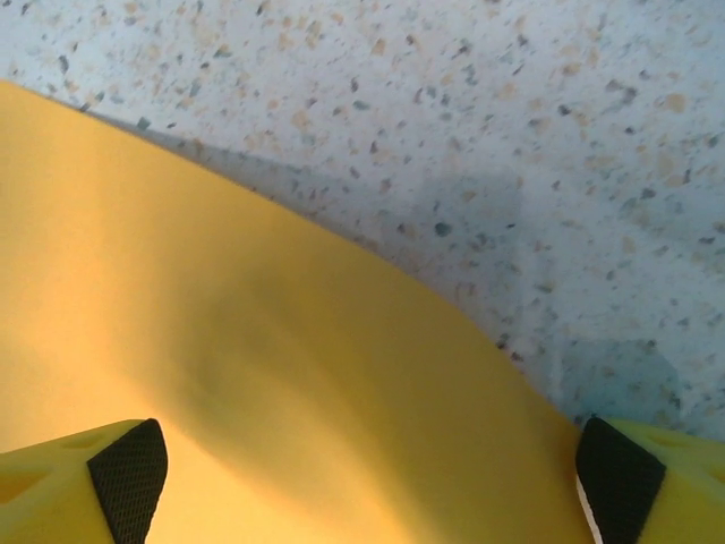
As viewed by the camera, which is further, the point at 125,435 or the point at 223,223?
the point at 223,223

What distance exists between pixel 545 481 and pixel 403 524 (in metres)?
0.03

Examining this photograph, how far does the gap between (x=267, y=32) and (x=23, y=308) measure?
9.4 centimetres

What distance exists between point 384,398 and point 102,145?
0.297ft

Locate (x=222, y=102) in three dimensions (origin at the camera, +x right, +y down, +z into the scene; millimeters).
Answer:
(-32, -40, 100)

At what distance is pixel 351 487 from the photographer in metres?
0.10

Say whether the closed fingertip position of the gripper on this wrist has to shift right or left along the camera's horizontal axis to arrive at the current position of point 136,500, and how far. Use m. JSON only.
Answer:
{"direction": "left", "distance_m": 0.045}

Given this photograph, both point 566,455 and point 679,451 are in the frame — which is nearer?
point 679,451

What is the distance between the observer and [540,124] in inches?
3.52

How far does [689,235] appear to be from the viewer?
0.284 ft

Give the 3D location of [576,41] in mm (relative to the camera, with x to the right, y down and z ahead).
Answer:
(42, -47, 87)

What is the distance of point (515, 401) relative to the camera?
0.10 metres

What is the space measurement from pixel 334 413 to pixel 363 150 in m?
0.06

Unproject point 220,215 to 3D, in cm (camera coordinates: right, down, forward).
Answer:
(-3.3, -1.4, 10.3)

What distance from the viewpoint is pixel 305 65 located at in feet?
0.32

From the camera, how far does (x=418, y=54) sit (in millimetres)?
92

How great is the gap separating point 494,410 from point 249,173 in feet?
0.25

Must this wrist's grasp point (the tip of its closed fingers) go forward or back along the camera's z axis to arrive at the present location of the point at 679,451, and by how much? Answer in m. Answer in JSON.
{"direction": "back", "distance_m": 0.020}

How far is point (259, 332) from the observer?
0.10 m

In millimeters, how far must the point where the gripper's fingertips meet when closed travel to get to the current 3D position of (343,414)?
11

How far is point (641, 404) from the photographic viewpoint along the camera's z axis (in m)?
0.09

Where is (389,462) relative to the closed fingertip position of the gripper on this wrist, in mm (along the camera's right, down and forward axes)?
(4, 8, 8)

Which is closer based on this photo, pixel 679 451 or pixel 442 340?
pixel 679 451

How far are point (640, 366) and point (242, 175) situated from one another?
0.312 ft

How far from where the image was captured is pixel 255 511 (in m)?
0.11
